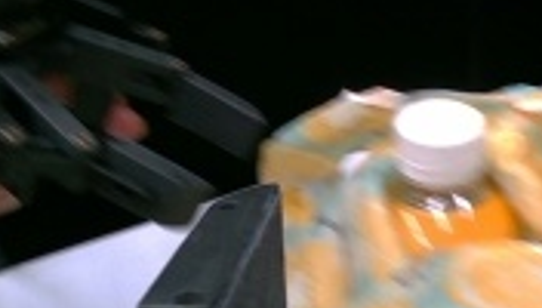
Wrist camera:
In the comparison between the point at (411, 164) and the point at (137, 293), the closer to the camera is the point at (411, 164).
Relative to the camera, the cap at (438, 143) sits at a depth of 8.5 inches.
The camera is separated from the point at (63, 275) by 17.9 inches.
